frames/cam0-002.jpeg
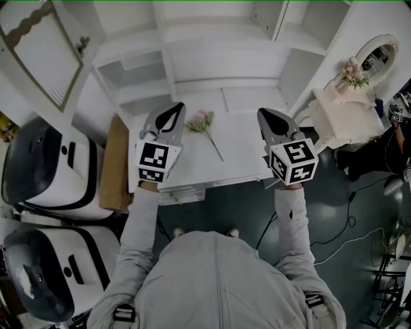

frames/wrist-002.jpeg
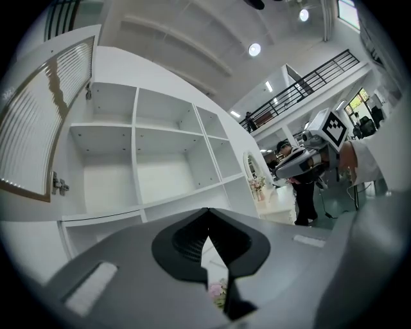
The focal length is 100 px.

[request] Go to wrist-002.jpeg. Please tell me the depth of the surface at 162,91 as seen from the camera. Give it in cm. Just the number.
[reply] 88
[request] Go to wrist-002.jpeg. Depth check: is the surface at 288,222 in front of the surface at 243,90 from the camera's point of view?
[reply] yep
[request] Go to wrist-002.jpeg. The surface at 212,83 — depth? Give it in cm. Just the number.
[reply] 392
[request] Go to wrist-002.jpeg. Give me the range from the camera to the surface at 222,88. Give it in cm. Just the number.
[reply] 424
